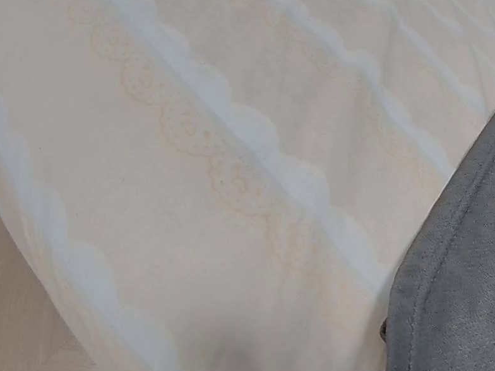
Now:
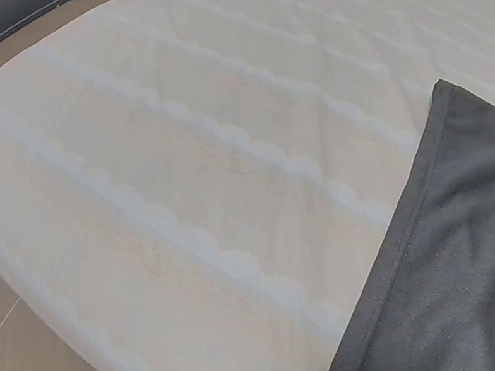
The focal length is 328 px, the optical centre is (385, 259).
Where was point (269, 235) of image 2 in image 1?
[300, 110]
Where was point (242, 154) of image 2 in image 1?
[294, 22]
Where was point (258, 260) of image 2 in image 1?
[278, 131]
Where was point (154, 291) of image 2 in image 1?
[120, 117]
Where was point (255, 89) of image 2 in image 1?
out of view
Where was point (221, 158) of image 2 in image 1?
[270, 15]
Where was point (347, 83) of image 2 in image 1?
[421, 20]
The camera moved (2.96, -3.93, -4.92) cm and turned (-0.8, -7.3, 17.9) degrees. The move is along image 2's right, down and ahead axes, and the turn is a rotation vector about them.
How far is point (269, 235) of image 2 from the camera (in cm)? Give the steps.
Match in image 1: (300, 110)
Lens distortion: too large to triangulate
Estimated depth: about 18.2 cm
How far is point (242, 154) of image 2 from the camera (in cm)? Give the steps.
Match in image 1: (294, 22)
Lens distortion: too large to triangulate
Estimated depth: about 20.0 cm
